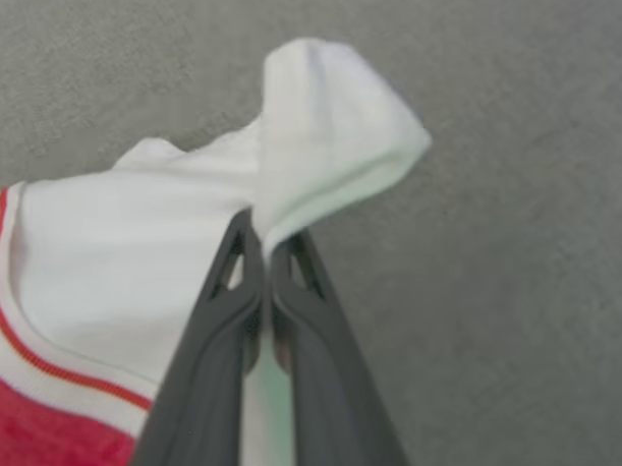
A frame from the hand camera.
[request] Checking: how far is point (x=432, y=340) from my camera right now?
[reply] Approx. 16.2 centimeters
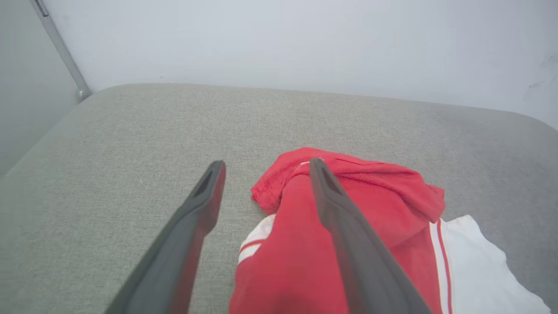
[request] Checking: how far is point (x=54, y=290) from my camera right now?
[reply] Approx. 17.9 centimeters
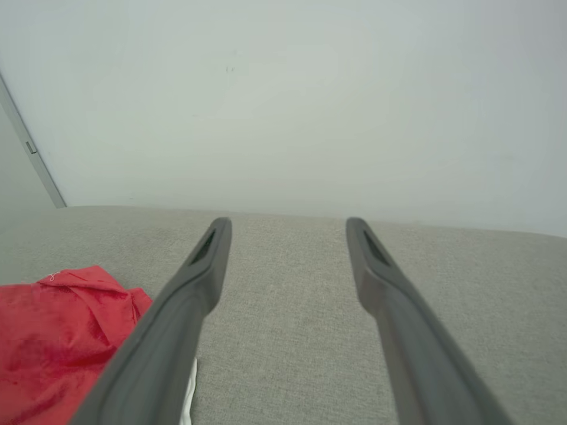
[request] Checking: how far is point (x=443, y=262) from my camera right now?
[reply] Approx. 38.6 centimeters
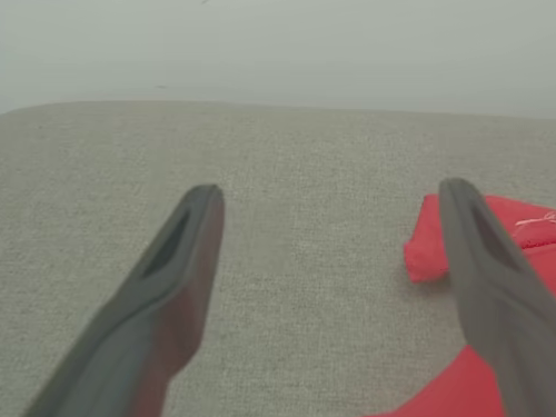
[request] Checking: how far is point (x=178, y=149) from my camera right now?
[reply] Approx. 43.9 centimeters
